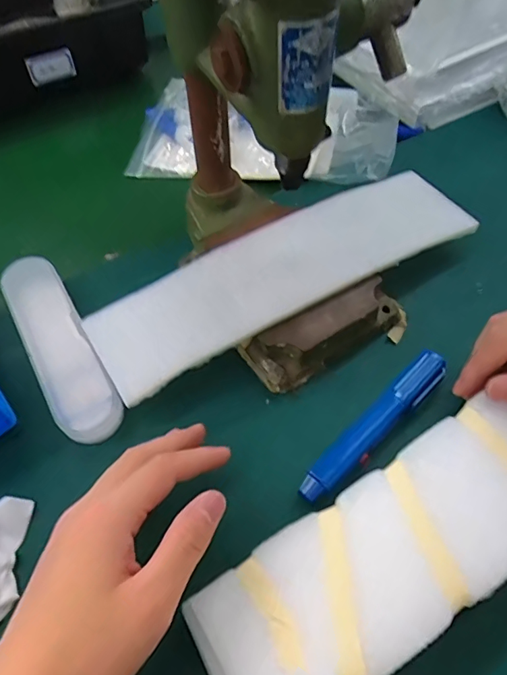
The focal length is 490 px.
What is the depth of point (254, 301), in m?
0.375
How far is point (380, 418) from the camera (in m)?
0.332
